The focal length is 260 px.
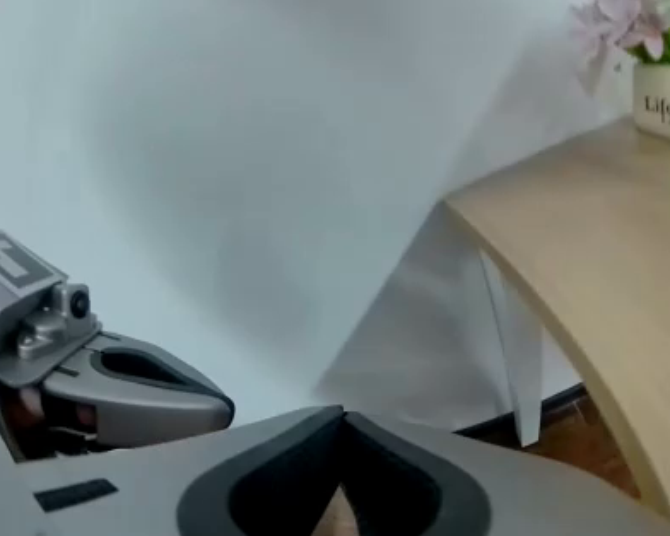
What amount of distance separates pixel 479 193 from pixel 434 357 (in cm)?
32.1

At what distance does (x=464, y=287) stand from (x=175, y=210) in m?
0.443

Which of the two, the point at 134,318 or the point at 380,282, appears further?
the point at 134,318

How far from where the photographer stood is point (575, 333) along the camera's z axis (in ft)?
0.316

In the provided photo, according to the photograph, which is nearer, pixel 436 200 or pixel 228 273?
pixel 436 200

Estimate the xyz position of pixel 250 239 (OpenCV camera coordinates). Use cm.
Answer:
(-11.9, -4.0, 35.4)

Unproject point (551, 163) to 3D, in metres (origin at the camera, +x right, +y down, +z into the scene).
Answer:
(0.234, -0.119, 0.219)

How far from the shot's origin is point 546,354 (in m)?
0.432

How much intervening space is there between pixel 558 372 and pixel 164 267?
2.834ft

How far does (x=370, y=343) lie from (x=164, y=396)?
0.365 m

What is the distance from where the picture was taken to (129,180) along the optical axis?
1.048ft

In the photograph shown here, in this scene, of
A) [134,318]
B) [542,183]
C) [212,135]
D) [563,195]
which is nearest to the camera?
[563,195]

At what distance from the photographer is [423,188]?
29.7 cm

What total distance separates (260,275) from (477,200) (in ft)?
1.008

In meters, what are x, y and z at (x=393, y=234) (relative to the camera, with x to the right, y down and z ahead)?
(0.077, -0.044, 0.332)

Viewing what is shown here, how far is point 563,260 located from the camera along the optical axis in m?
0.132

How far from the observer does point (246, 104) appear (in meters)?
0.265

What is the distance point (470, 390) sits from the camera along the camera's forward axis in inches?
19.79

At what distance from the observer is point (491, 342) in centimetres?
42.2

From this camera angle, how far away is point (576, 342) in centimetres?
9.3

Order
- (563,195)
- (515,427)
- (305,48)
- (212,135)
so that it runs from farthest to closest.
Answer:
(515,427) → (212,135) → (305,48) → (563,195)

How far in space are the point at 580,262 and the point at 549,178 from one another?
0.130m

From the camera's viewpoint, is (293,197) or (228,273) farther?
(228,273)
